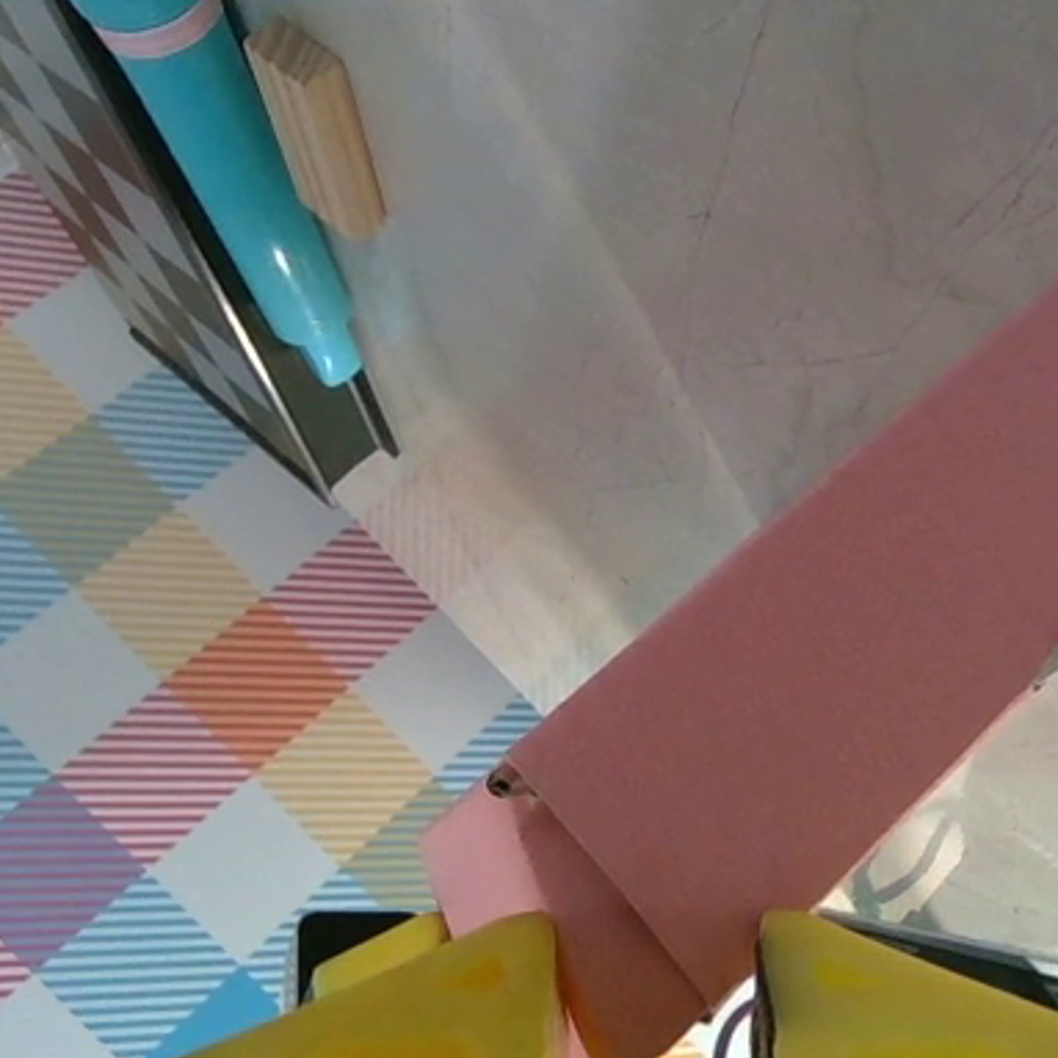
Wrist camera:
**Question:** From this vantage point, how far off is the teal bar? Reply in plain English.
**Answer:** 319 mm, roughly.

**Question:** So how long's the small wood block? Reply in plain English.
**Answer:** About 67 mm.

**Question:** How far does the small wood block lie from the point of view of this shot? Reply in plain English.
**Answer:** It's about 312 mm away.

